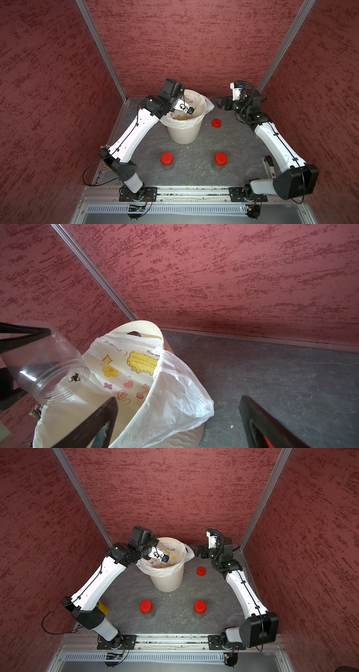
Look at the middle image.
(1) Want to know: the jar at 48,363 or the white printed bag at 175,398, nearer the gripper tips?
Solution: the white printed bag
